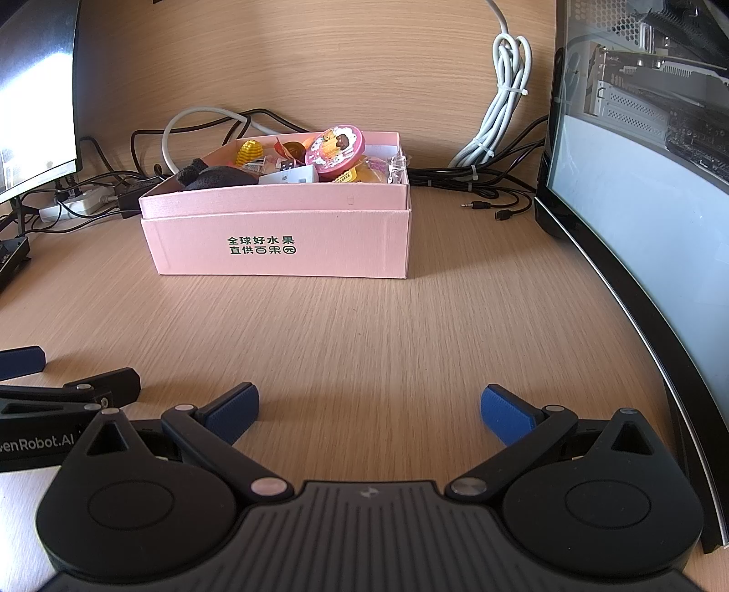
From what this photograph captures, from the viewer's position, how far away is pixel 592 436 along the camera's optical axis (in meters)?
0.072

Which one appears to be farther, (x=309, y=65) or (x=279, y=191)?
(x=309, y=65)

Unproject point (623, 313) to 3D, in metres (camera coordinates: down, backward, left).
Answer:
(0.003, -0.199, -0.188)

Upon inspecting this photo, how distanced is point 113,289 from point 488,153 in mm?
390

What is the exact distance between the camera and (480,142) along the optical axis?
0.326 metres

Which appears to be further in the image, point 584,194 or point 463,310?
point 584,194

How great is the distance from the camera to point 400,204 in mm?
193

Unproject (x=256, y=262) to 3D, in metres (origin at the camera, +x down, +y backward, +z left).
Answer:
(-0.033, -0.225, 0.077)

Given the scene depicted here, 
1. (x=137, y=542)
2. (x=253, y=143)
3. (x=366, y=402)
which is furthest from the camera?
(x=253, y=143)

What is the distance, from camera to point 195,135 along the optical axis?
1.220 ft

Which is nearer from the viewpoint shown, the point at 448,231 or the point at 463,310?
the point at 463,310

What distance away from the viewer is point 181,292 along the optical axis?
0.717ft

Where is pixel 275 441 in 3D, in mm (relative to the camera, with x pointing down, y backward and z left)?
(57, -135, 40)

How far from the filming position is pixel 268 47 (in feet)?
0.979

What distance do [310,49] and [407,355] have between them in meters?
0.356

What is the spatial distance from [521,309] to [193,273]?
0.235 metres

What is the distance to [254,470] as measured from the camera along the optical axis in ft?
0.198

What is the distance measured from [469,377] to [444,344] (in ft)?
0.083

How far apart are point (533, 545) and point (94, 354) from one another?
0.242m

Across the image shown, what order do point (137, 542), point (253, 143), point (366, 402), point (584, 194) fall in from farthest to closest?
point (253, 143), point (584, 194), point (366, 402), point (137, 542)

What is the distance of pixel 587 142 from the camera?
0.212 m

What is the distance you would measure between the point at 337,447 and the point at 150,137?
19.47 inches

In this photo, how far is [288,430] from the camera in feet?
0.457
